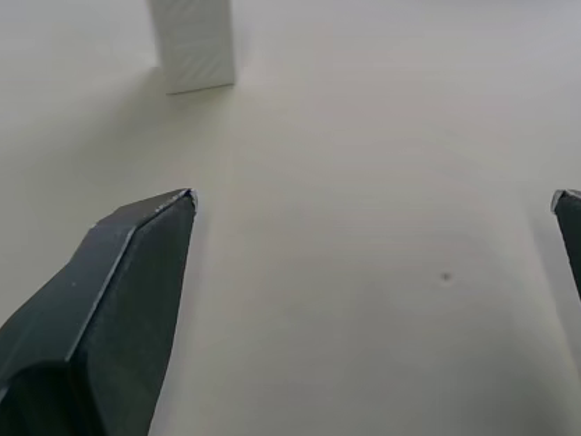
### what depth is the point at x=459, y=290 at
~10.8 centimetres

### Please report the distance between the lens and the tiny white rectangular plastic coupler near x=188, y=13.
~13.8 centimetres

### How far is the point at x=167, y=52 from me, looking through this camera?
~14.4 centimetres

### the depth at the point at x=496, y=248?
~11.4 centimetres

